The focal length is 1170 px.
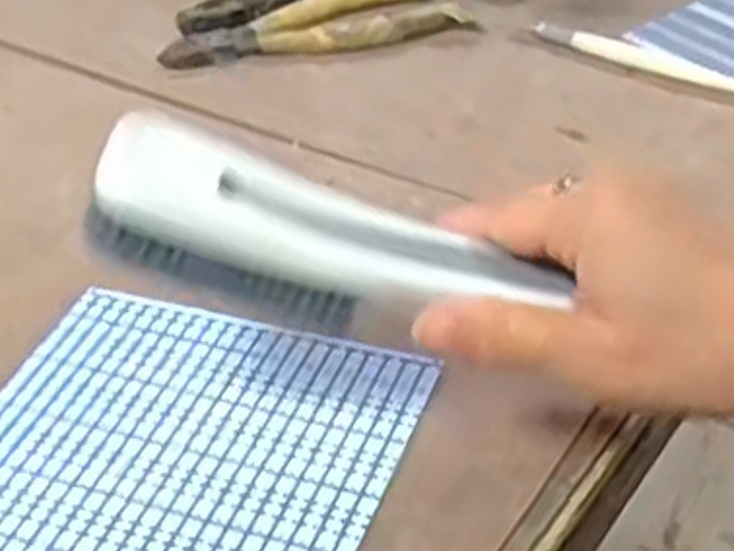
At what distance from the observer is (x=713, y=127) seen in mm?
556

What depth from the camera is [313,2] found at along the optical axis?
64.8cm

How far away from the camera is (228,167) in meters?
0.368

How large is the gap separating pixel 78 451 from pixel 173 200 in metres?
0.115

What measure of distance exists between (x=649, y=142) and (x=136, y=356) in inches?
10.06

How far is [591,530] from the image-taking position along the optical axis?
40.7cm

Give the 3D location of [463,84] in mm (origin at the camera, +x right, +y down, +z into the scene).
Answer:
(49, -97, 599)

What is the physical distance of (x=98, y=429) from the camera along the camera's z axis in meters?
0.420

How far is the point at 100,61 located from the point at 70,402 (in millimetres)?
268

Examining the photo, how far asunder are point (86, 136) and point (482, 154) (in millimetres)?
195

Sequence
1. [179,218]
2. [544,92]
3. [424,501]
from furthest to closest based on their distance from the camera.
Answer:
[544,92], [424,501], [179,218]

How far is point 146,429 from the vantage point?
418 millimetres

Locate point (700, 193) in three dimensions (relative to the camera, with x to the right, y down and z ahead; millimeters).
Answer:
(145, -36, 509)

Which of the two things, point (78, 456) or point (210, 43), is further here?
point (210, 43)

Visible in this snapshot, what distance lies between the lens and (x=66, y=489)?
39.7 centimetres

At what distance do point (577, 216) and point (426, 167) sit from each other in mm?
191

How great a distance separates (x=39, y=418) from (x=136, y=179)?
12.3 centimetres

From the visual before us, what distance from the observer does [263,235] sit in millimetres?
353

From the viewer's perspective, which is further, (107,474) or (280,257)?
(107,474)

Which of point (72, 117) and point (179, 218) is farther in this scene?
point (72, 117)

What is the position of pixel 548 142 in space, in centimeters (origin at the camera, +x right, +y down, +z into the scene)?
(8.5, -6.2, 54.8)

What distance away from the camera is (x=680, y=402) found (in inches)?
13.30

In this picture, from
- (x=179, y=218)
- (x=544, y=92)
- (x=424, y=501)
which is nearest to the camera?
(x=179, y=218)
